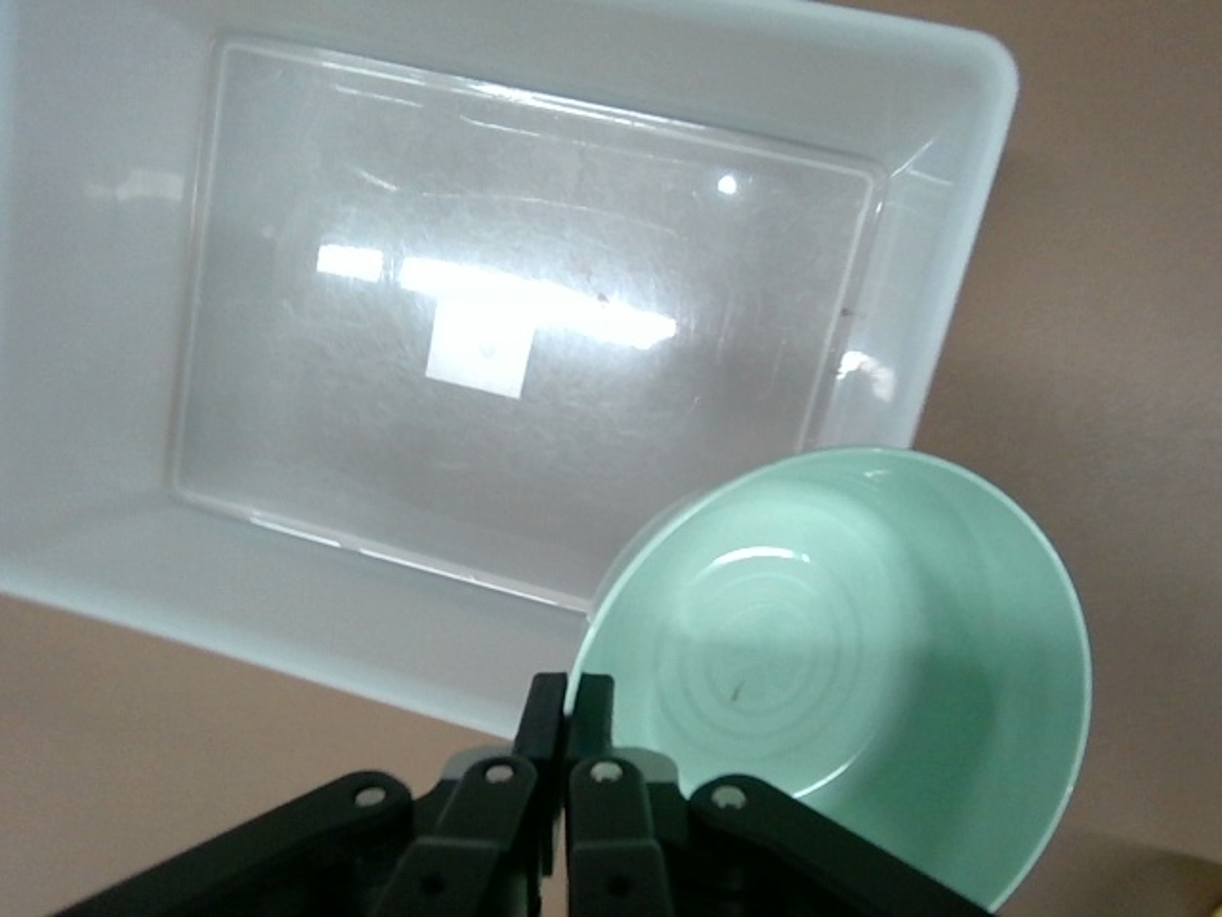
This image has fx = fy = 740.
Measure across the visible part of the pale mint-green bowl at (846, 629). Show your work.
Actual size ≈ 10.3 cm
Opposite edges: (628, 554), (1086, 730)
Apparent size = sqrt((1086 - 628)^2 + (730 - 554)^2) = 491 px
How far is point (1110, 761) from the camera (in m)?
0.323
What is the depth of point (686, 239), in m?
0.311
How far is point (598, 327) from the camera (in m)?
0.322
